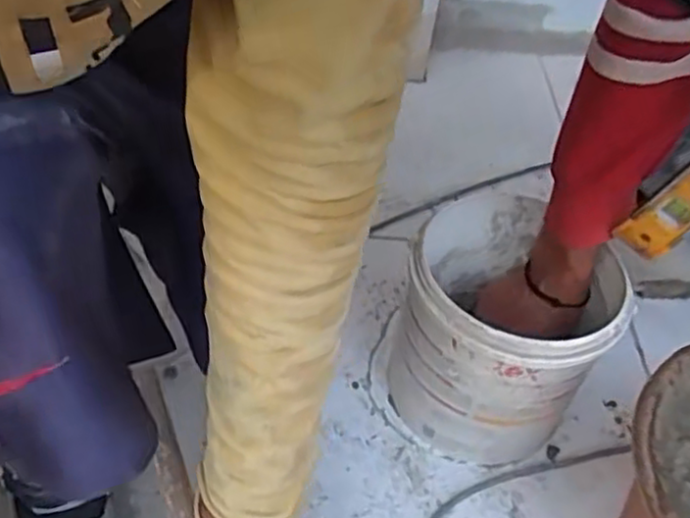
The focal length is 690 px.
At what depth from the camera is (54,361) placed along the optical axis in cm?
30.0

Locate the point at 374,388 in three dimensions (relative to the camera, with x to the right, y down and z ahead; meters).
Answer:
(0.031, 0.135, 0.721)

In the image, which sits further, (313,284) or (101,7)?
(313,284)

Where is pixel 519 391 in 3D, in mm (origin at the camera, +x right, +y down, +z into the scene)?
(145, 110, 586)

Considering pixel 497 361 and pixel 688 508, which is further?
pixel 497 361

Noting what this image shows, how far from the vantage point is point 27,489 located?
0.542 metres

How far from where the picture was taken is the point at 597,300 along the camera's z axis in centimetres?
64.9

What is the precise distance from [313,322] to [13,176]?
0.171 m

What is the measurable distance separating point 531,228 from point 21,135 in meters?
0.515

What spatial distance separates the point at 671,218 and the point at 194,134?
383mm

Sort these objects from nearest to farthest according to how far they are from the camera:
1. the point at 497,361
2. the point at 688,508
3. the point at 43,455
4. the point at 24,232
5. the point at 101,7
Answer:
the point at 101,7 → the point at 24,232 → the point at 43,455 → the point at 688,508 → the point at 497,361

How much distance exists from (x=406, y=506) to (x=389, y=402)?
4.24 inches

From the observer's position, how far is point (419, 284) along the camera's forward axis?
0.588m

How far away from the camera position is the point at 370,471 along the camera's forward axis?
0.660m

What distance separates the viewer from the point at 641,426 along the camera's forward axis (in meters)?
0.499

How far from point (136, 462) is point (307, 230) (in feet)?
0.478

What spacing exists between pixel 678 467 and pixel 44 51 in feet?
1.560

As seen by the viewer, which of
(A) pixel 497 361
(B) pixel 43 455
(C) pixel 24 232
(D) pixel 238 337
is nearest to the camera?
(C) pixel 24 232

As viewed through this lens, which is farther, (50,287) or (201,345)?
(201,345)

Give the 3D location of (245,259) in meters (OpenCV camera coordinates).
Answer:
(-0.052, 0.000, 0.362)

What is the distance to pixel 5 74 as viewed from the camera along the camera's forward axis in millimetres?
271

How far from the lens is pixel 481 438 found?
64.8cm

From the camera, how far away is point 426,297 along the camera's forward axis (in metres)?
0.580
